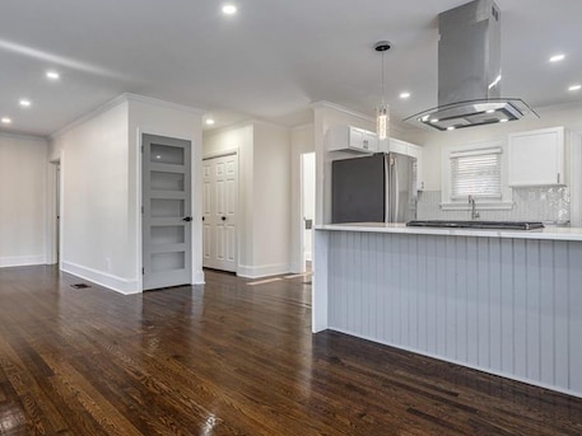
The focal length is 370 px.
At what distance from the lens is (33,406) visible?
6.35ft

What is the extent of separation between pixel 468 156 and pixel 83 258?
20.7 feet

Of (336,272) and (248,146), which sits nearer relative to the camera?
(336,272)

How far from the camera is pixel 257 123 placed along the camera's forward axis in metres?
6.07

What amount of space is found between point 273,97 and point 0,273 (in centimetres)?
544

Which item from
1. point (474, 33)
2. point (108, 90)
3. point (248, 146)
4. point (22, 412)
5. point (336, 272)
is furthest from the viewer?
point (248, 146)

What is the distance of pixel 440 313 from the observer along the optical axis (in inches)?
117

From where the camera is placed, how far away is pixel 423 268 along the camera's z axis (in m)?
3.05

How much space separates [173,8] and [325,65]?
1720 millimetres

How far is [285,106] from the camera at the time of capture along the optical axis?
5.26 m

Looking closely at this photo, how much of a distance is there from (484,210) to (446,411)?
4506 millimetres

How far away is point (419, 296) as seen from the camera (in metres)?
3.07

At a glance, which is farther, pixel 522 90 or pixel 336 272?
pixel 522 90

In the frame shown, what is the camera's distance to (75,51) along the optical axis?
3180mm

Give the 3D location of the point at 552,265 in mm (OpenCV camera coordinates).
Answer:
(1609, 290, 2560)

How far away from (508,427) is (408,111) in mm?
4555

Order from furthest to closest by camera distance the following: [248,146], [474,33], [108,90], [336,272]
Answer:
[248,146], [108,90], [336,272], [474,33]

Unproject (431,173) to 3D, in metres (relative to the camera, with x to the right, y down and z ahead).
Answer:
(2.34, -0.77, 6.66)

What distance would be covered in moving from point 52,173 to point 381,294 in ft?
22.6

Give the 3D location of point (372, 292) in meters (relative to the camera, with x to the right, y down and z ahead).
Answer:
(0.68, 0.65, 3.34)

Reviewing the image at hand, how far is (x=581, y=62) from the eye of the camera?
4068 mm

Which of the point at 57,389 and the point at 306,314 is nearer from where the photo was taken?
the point at 57,389

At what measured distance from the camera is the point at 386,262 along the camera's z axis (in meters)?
3.24
